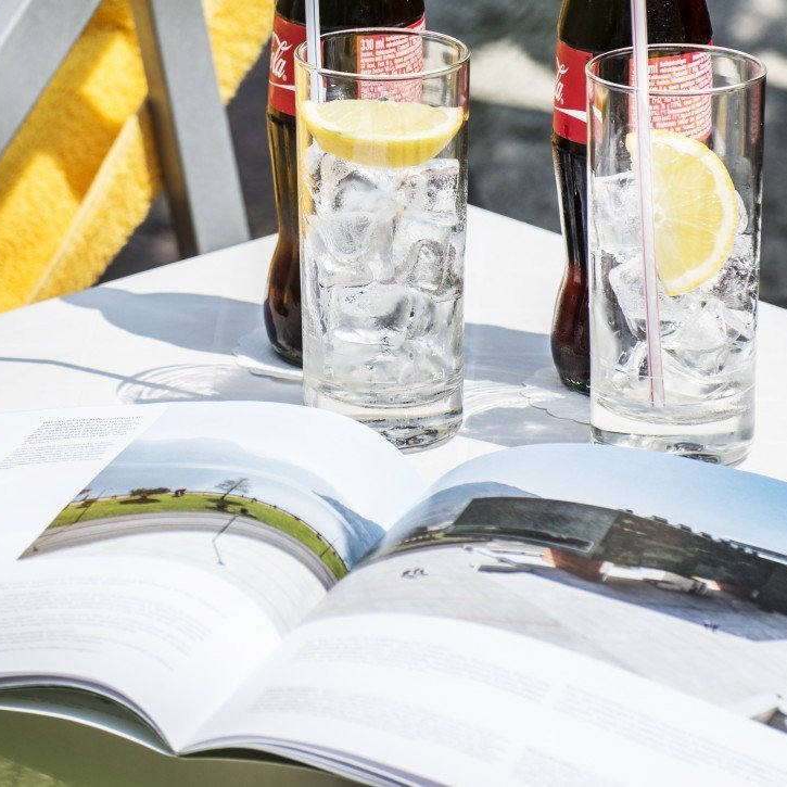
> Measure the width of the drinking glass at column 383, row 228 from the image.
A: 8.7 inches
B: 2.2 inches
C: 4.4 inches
B
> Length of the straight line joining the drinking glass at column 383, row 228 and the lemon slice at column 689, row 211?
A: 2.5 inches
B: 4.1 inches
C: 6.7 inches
B
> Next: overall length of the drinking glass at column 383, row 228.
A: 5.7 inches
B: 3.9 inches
A
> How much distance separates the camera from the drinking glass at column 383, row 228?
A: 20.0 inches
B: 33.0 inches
B
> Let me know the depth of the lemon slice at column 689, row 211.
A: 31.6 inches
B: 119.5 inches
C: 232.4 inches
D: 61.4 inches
A
